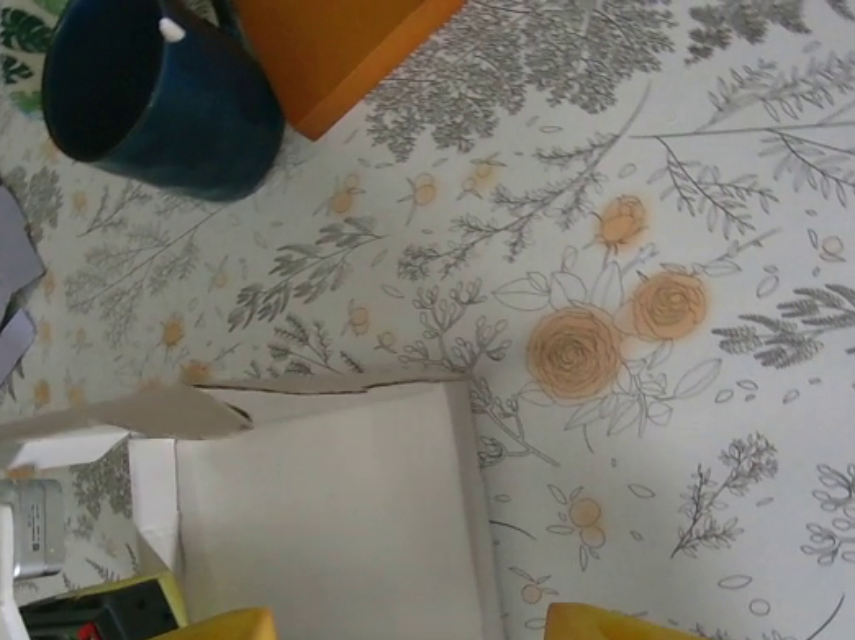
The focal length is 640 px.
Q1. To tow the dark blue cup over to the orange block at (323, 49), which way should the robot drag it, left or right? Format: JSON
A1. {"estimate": "right"}

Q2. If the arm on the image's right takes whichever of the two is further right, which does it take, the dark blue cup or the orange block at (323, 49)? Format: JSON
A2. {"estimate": "the orange block"}

